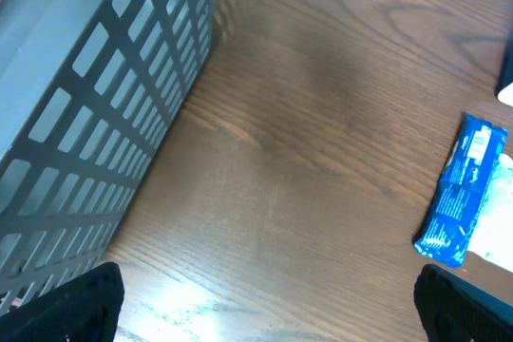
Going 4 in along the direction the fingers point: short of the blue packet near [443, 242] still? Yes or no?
Yes.
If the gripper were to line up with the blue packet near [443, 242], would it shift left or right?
Right.
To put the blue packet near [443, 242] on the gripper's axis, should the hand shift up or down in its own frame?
Down.
